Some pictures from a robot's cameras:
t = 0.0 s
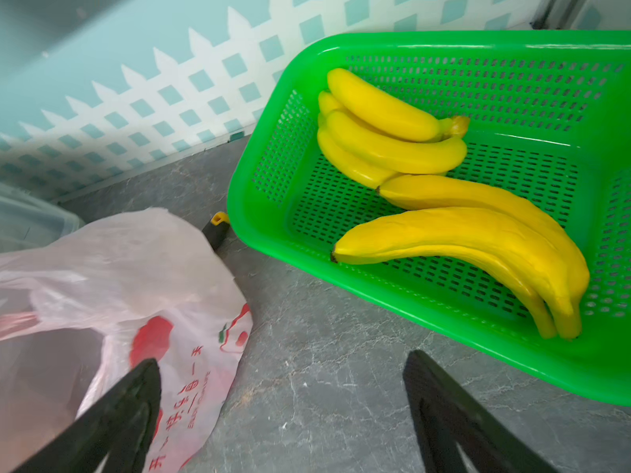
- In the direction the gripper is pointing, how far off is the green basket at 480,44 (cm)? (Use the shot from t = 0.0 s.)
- 24.7cm
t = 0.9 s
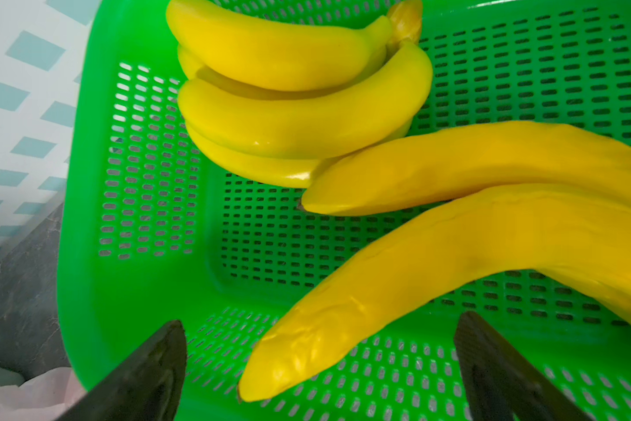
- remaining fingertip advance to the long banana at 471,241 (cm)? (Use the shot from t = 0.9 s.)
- 3.1cm
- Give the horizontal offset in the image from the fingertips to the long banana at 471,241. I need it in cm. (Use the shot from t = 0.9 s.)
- 6.0cm right
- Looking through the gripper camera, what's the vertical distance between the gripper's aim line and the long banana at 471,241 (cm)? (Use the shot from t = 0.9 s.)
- 1.5cm up
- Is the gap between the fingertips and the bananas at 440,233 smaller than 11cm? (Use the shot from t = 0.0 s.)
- no
